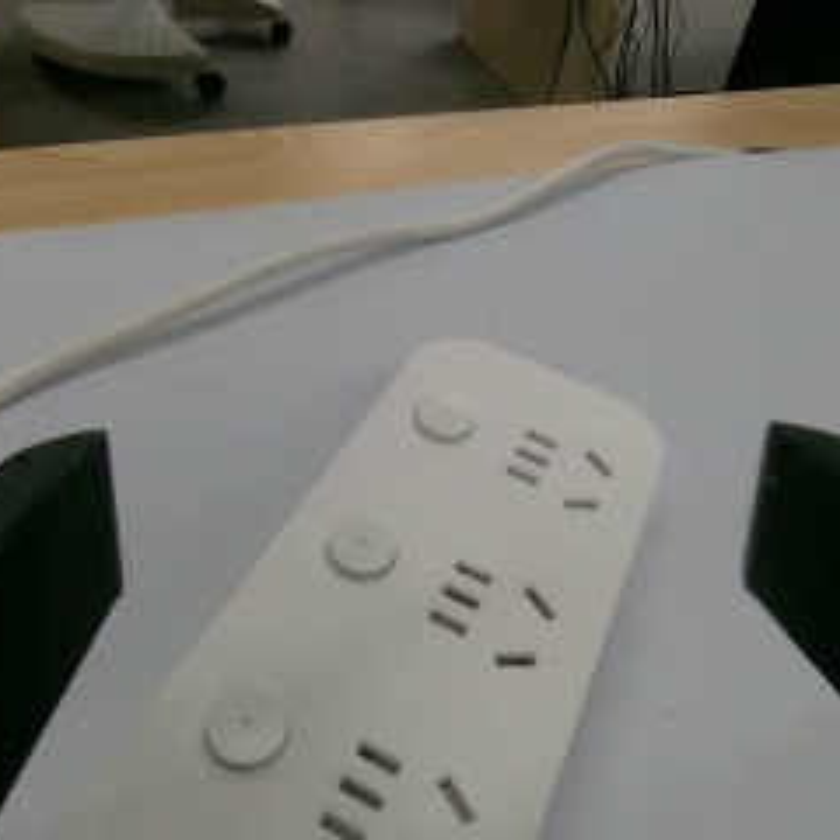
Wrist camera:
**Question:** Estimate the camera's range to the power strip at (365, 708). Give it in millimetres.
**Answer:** 134 mm.

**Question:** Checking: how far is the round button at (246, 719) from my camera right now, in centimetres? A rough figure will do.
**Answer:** 13 cm.

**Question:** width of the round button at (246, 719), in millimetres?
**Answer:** 14 mm.

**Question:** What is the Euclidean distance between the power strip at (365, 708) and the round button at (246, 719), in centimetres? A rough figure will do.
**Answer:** 2 cm.

